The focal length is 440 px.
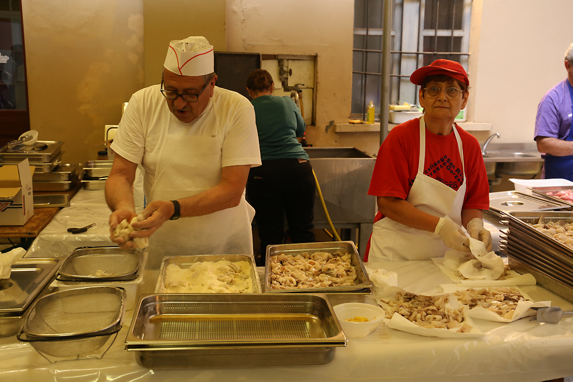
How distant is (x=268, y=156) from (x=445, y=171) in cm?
188

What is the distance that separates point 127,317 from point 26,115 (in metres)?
4.37

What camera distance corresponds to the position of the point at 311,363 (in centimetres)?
131

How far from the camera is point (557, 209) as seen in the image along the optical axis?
106 inches

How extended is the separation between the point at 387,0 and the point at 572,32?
3.75m

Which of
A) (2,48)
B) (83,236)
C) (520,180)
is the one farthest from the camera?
(2,48)

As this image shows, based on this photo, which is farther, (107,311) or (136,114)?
(136,114)

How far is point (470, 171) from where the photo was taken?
90.7 inches

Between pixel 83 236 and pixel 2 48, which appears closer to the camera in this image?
pixel 83 236

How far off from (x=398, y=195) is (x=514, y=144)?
4.30 metres

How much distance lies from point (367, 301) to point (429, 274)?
471mm

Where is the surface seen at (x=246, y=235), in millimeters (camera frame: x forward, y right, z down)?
(2322, -211, 233)

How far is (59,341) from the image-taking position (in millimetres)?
1203

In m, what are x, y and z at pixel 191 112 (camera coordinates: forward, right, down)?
(2.01, -0.43, -0.36)

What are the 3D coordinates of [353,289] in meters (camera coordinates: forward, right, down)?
(1.62, 0.24, 0.36)

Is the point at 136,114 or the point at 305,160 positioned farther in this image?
the point at 305,160

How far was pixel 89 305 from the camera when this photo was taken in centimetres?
143

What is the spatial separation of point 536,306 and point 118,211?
63.2 inches

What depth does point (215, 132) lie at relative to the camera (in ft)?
6.89

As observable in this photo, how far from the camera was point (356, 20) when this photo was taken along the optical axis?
5453 mm

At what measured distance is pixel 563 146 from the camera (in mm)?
3520

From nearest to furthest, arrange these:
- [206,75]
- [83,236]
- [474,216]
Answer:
[206,75]
[474,216]
[83,236]

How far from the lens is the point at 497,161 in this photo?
5023 millimetres
